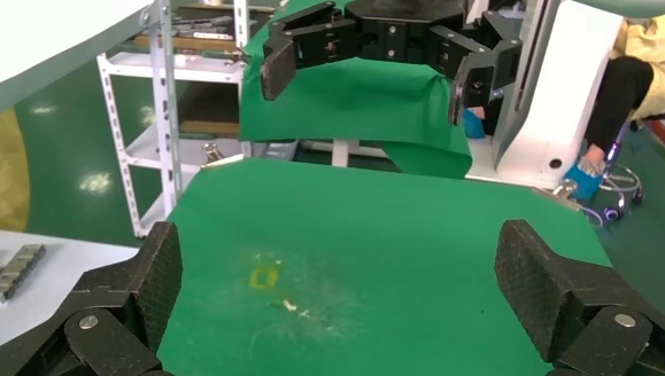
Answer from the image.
Depth check: is the spot at x=307, y=331 in front of the spot at x=154, y=148 from the camera's point of view?
yes

depth from camera for the spot at x=202, y=315
A rough figure will do. Say it as you would aloud.
fifty-one centimetres

The spot at x=39, y=150 is less than 100 centimetres from camera, true?
no

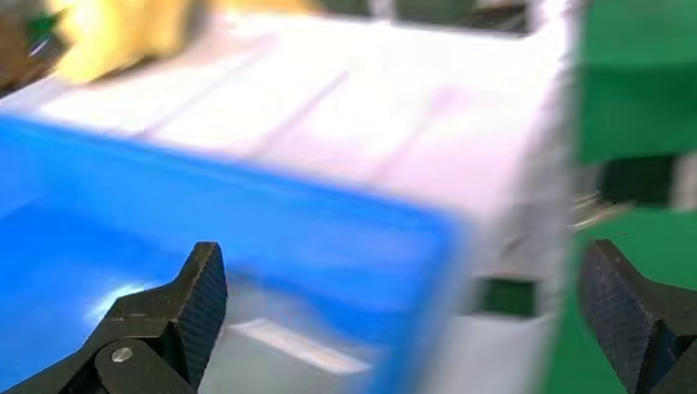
Depth check: is the spot at x=642, y=349 in front of the spot at x=548, y=330 from the camera's point of view?
yes

depth from camera for the spot at x=677, y=221
A rough figure will do. Say it as you would aloud.
sixty-eight centimetres

The spot at x=669, y=223 is less than 27 centimetres from camera, true?
no

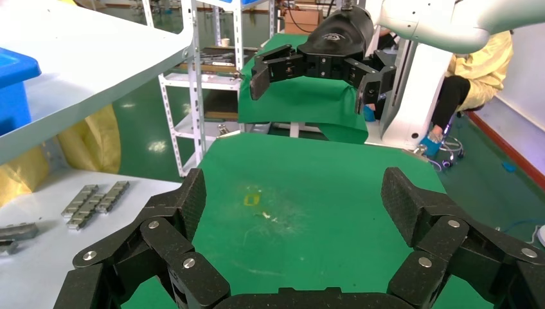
Depth check: is the spot at x=335, y=217 in front of the spot at x=354, y=149 from the camera's point of view?
yes

depth from camera for the spot at x=17, y=185
A rough figure will do. Say it as you would aloud.
sixty-nine centimetres

The spot at x=15, y=201 is less than 30 centimetres from camera, true?
no

